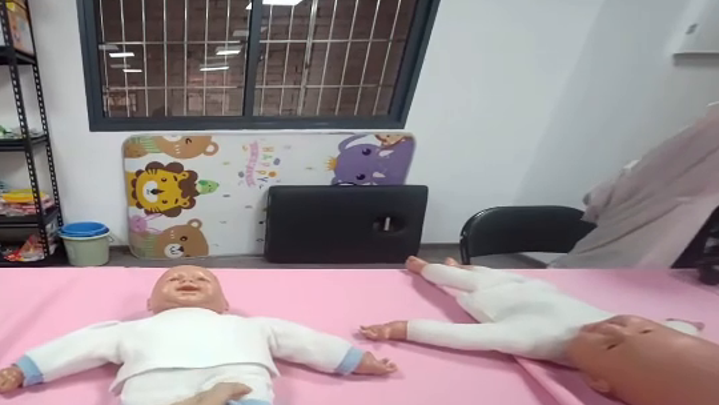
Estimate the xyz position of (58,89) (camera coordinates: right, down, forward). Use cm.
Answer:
(-140.9, -79.1, 185.6)

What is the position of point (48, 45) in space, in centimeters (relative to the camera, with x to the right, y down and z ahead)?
(-144.0, -106.8, 185.2)

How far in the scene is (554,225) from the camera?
1522 mm

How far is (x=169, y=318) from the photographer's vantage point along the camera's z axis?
46.9 centimetres

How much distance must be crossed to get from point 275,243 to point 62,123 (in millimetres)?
1479

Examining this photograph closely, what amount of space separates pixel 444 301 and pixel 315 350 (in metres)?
0.36

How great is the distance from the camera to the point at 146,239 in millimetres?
2109

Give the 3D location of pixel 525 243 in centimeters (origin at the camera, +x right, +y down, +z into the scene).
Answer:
(43.7, 17.3, 154.5)

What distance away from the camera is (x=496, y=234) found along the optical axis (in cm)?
153.8

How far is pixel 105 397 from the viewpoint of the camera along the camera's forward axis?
1.260 feet

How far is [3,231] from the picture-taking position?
1.77 metres

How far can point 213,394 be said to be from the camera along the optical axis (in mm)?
305

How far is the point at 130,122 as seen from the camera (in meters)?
2.02

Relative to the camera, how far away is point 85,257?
193.6 cm

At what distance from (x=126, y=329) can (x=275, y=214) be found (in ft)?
6.75
